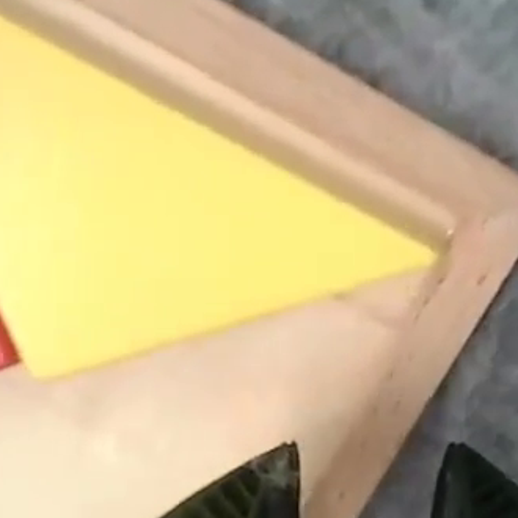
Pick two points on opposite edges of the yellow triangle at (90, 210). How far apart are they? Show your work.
Physical size ≈ 4.6 cm
Endpoints: (18, 350), (149, 98)
Size in pixels = sqrt((149 - 18)^2 + (350 - 98)^2) = 284 px
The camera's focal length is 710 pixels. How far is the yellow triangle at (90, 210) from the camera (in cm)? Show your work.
Distance from the camera = focal length * physical size / size in pixels = 710 * 4.6 / 284 = 11.5 cm
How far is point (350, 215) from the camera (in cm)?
11.2
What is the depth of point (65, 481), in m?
0.130
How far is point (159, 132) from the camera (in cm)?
10.9
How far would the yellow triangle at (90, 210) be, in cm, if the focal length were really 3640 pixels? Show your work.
Distance from the camera = focal length * physical size / size in pixels = 3640 * 4.6 / 284 = 59.0 cm
